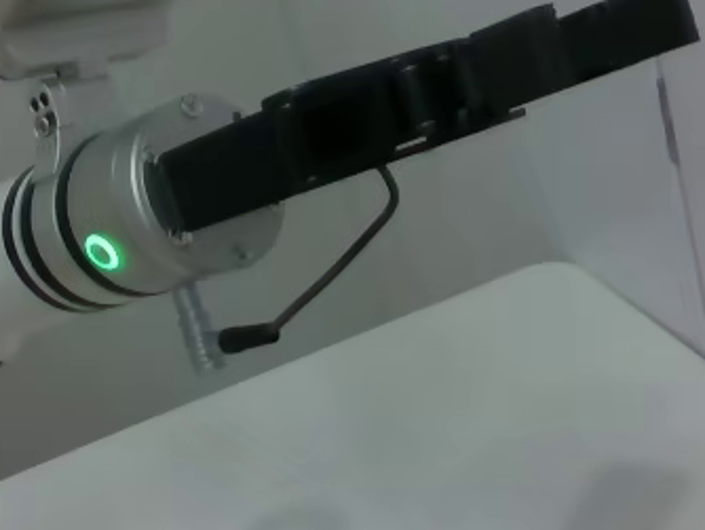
Q: Estimate how far pixel 79,398 lies from pixel 252,493 in the physical scene.
(A) 45 cm
(B) 21 cm
(C) 10 cm
A: (A)
Q: Depth estimate for pixel 79,398, please.
(A) 113 cm
(B) 78 cm
A: (A)
Q: What's the z-distance of pixel 252,493 from the camera?
(A) 71 cm
(B) 144 cm
A: (A)
